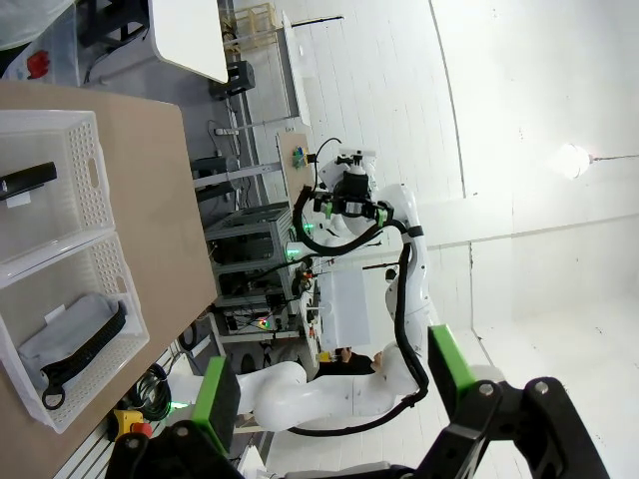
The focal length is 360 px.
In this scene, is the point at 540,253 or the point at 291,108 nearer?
the point at 291,108

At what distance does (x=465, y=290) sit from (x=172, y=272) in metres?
4.20

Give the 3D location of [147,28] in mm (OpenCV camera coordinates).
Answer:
(-991, -1243, 1648)

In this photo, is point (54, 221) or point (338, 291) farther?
point (338, 291)

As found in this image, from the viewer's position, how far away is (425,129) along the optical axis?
3966 mm

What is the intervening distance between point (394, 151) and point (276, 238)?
2.25 metres

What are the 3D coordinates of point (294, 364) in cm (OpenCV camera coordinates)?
(-7.0, 32.1, 93.8)

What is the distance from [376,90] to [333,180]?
12.041 ft

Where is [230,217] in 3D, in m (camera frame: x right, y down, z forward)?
(-0.787, -0.246, 3.100)

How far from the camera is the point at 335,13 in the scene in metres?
3.76

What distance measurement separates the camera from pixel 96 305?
528 millimetres

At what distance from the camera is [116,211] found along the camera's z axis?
661 mm

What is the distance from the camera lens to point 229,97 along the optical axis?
3820 millimetres

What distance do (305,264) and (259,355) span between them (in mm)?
1182

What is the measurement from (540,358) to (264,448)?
318.1 cm

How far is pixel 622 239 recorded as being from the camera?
3.80 metres

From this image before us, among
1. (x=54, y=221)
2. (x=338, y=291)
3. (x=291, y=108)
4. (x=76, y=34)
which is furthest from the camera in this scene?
(x=291, y=108)

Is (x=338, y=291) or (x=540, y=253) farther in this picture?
(x=540, y=253)

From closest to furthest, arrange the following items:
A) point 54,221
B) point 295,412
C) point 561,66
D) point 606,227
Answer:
point 54,221 < point 295,412 < point 561,66 < point 606,227

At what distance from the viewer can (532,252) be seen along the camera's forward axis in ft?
13.46

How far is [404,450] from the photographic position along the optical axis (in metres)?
2.80

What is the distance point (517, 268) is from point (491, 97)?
7.126 ft

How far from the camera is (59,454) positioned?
387 mm
